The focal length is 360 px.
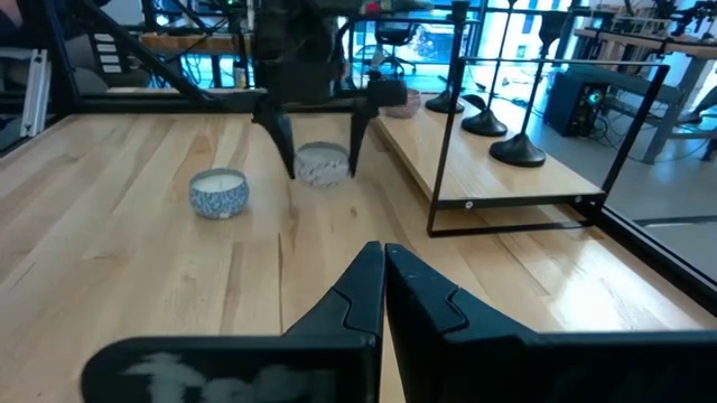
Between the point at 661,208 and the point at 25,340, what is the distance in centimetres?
298.9

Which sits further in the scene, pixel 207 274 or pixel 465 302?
pixel 207 274

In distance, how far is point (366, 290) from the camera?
0.074 metres

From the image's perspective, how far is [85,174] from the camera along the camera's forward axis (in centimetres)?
46.2

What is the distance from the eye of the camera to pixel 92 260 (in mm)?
323

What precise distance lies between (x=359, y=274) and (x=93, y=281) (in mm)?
315

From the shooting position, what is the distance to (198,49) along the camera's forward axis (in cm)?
156.9

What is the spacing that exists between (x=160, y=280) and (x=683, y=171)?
3746mm

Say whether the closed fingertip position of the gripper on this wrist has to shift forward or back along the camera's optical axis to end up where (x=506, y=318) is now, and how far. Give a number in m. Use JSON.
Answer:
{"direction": "back", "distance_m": 0.046}

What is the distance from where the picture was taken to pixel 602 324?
0.965 ft

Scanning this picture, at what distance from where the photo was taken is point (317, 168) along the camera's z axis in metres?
0.399

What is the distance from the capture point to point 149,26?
1652 millimetres

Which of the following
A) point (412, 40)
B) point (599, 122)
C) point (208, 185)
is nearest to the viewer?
point (208, 185)

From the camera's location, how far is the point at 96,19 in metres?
0.589

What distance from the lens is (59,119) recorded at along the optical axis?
2.068 ft

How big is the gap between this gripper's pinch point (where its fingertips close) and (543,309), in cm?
25.4

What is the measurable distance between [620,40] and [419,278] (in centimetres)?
376.7

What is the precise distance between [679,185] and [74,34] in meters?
3.476

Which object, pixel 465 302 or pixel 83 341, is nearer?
pixel 465 302

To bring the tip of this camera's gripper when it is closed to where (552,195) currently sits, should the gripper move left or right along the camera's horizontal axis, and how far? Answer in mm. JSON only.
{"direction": "right", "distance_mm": 200}

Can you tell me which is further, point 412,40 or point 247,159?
point 412,40

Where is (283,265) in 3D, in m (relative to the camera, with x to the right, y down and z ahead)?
(-0.067, 0.058, 0.333)

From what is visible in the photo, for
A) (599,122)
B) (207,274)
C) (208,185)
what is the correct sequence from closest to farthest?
(207,274) → (208,185) → (599,122)

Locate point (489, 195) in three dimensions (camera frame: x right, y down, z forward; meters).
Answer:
(0.137, -0.007, 0.377)

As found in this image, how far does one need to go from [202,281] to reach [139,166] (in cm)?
27.0

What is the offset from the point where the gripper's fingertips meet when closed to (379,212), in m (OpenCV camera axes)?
(0.015, -0.007, 0.314)

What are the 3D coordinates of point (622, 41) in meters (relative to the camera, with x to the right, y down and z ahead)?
(2.139, -1.294, 2.898)
